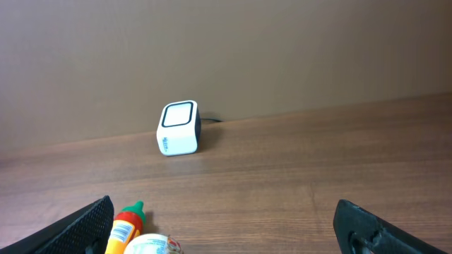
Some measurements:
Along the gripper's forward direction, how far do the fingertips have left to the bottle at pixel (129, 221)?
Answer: Only counting the approach direction, the bottle at pixel (129, 221) is forward of the fingertip plane by 0.153 m.
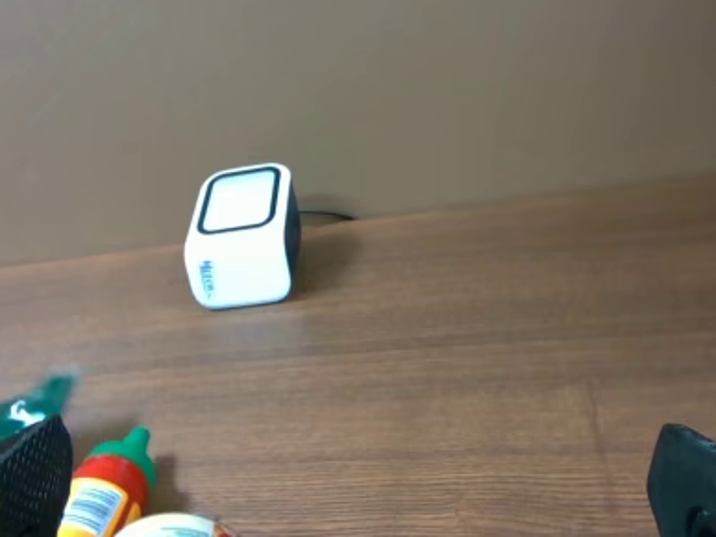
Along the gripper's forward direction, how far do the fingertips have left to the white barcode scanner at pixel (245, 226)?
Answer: Only counting the approach direction, the white barcode scanner at pixel (245, 226) is forward of the fingertip plane by 0.399 m.
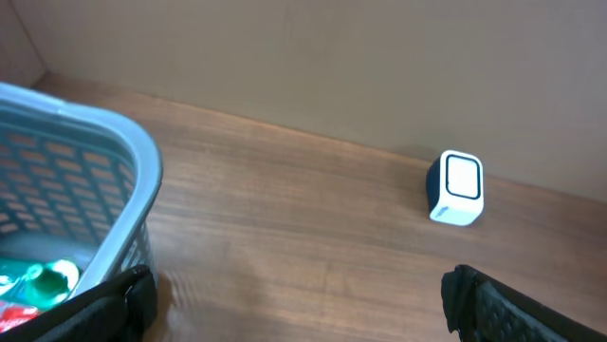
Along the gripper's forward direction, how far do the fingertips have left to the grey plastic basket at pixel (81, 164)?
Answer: Only counting the approach direction, the grey plastic basket at pixel (81, 164) is forward of the fingertip plane by 0.184 m.
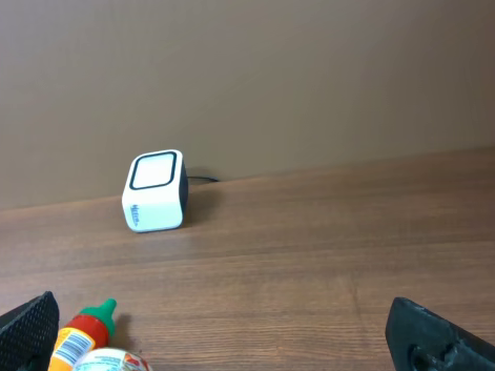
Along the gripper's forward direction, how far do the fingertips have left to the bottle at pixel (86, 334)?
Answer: Only counting the approach direction, the bottle at pixel (86, 334) is forward of the fingertip plane by 0.150 m.
